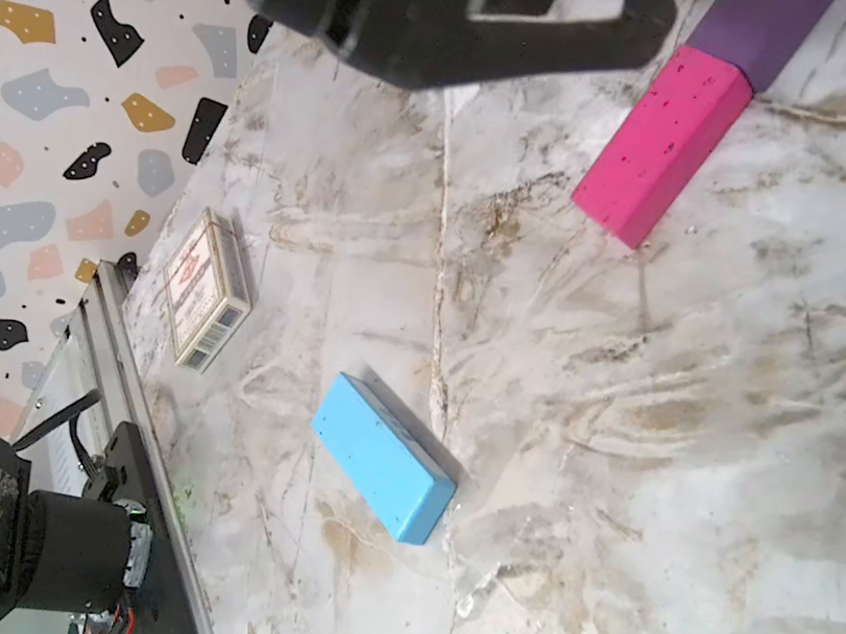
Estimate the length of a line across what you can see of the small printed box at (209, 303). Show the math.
Actual size ~ 9.0 cm
Edges: (200, 220), (216, 356)
Apparent size = sqrt((216 - 200)**2 + (356 - 220)**2) = 137 px
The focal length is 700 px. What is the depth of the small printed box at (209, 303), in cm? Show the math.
Distance from the camera = focal length * actual size / apparent size = 700 * 9.0 / 137 = 46.0 cm
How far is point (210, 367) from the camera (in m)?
0.444
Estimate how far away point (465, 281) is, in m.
0.305
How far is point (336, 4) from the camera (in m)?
0.131
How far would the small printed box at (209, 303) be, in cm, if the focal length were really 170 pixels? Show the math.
Distance from the camera = focal length * actual size / apparent size = 170 * 9.0 / 137 = 11.2 cm
